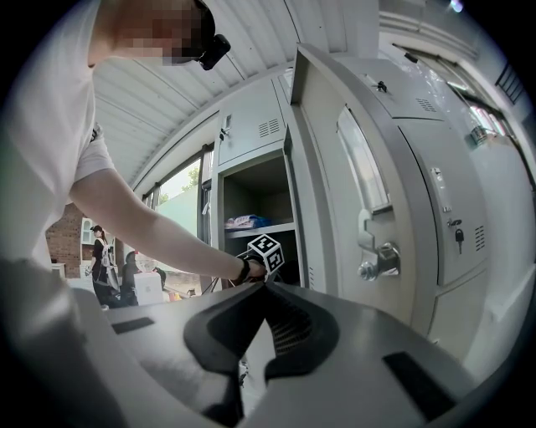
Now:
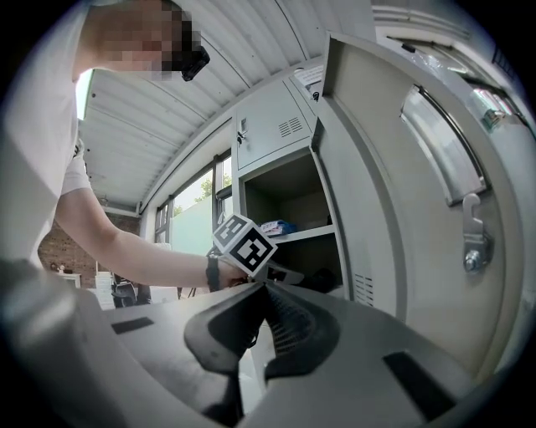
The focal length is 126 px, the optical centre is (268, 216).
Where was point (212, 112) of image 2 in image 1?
[204, 101]
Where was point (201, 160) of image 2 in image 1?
[189, 149]
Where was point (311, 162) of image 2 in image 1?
[283, 163]
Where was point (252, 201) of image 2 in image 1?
[231, 196]
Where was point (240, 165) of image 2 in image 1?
[221, 161]
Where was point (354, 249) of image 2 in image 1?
[309, 245]
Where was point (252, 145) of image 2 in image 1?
[233, 142]
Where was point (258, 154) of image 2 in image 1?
[237, 151]
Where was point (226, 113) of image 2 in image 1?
[218, 103]
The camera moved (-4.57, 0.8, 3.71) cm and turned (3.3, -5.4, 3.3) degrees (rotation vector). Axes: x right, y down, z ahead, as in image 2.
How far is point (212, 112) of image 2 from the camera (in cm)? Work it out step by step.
Match in image 1: (204, 101)
Lens distortion: too large to triangulate
Depth ≈ 129.8 cm
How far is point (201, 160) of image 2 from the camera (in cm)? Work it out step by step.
Match in image 1: (189, 149)
Lens distortion: too large to triangulate
Depth ≈ 170.4 cm
